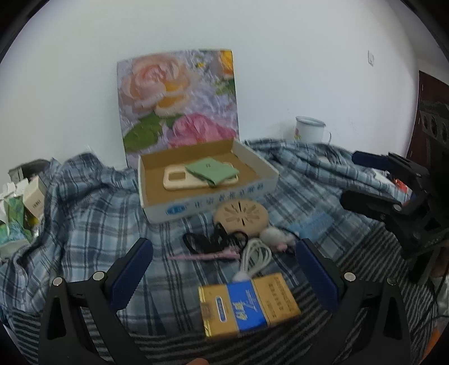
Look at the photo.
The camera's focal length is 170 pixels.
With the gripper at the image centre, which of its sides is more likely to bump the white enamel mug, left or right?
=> right
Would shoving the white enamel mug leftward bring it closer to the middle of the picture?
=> yes
